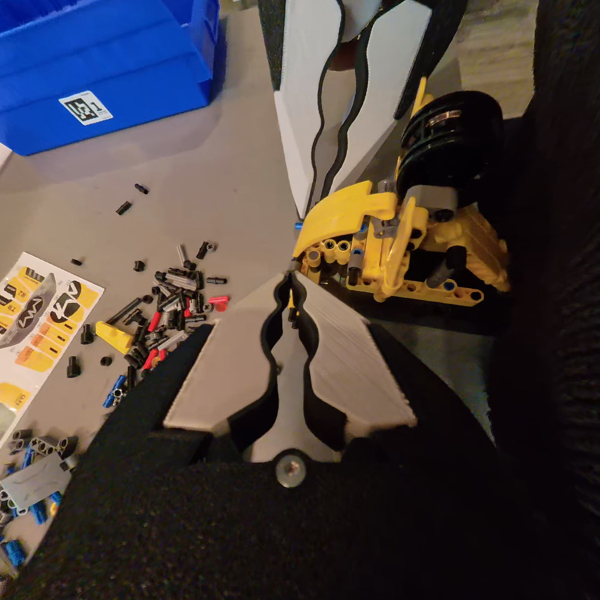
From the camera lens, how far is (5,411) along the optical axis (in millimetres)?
209

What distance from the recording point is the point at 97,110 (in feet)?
0.95

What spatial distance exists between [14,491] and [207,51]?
399mm

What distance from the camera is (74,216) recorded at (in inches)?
10.95

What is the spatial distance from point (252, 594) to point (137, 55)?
37.0 centimetres

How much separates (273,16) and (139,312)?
206 mm

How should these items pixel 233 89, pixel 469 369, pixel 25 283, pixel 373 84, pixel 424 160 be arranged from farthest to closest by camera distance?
pixel 233 89 > pixel 25 283 > pixel 469 369 > pixel 373 84 > pixel 424 160

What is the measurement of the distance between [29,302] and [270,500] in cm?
32.2

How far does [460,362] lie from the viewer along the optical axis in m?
0.16

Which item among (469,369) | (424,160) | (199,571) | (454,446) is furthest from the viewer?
(469,369)

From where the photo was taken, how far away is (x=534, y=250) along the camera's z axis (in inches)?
4.29

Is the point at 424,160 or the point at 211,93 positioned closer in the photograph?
the point at 424,160

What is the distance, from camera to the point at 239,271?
0.710 ft

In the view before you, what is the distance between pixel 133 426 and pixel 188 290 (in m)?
0.17

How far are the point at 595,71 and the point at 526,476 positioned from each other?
0.433 ft

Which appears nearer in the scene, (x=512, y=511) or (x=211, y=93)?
(x=512, y=511)

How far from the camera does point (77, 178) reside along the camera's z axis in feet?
0.98

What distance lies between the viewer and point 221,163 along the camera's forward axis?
0.27 metres

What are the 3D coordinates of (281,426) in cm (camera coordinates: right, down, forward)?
(-1.2, 8.0, 17.0)

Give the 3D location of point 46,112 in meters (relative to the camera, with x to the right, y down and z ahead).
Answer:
(-0.280, -0.207, 0.287)

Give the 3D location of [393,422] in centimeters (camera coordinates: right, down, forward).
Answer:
(2.2, 3.0, 6.6)

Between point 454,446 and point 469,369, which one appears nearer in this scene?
point 454,446

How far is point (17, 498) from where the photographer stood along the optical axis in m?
0.17
